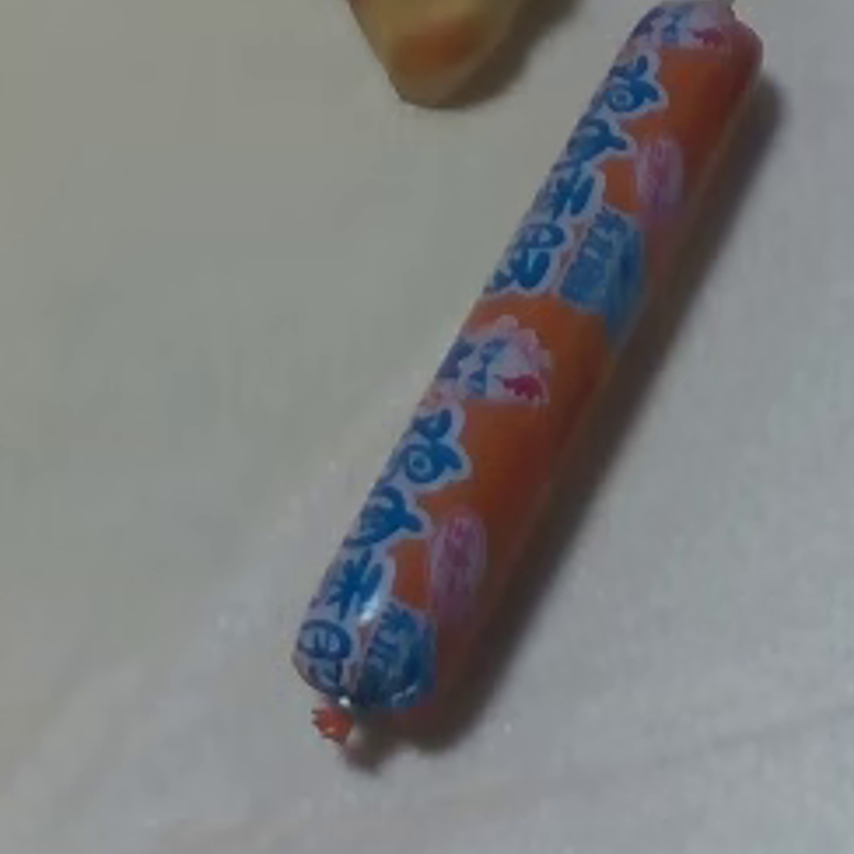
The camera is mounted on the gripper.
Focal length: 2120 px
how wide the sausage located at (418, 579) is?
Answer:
2.8 cm
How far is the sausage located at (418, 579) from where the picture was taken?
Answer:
36.1 cm
